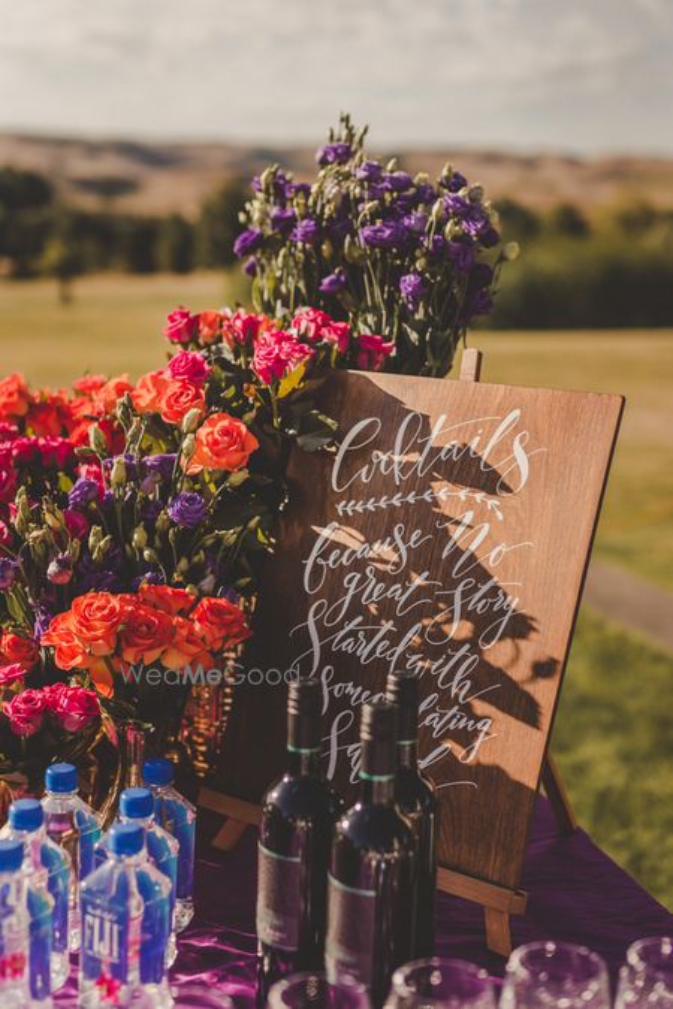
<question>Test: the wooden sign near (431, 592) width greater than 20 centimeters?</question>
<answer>Yes</answer>
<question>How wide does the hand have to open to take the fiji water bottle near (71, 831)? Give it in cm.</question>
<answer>Approximately 6 centimeters</answer>
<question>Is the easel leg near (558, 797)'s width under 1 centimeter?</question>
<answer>No</answer>
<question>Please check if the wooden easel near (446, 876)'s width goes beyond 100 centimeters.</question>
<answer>No</answer>
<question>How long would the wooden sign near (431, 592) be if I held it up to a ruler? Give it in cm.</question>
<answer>Approximately 56 centimeters</answer>
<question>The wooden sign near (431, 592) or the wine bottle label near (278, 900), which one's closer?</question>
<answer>The wine bottle label</answer>
